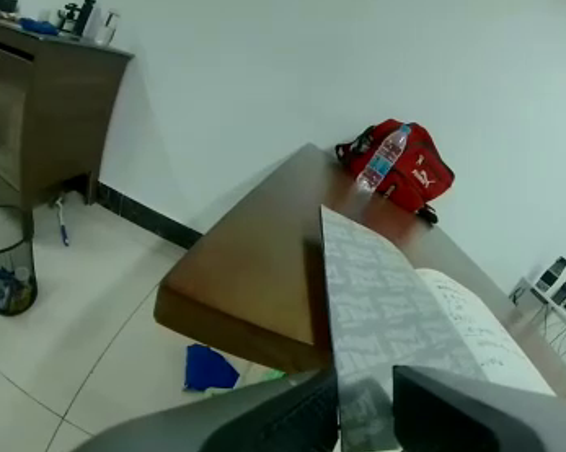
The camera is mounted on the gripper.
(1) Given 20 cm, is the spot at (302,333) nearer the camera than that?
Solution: yep
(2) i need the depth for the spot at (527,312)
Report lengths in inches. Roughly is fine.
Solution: 39 in
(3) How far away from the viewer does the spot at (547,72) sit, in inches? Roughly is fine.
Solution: 25 in
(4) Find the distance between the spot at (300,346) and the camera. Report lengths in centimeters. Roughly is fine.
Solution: 12 cm
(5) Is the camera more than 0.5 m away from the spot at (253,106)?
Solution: yep
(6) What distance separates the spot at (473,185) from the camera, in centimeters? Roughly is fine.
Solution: 91 cm
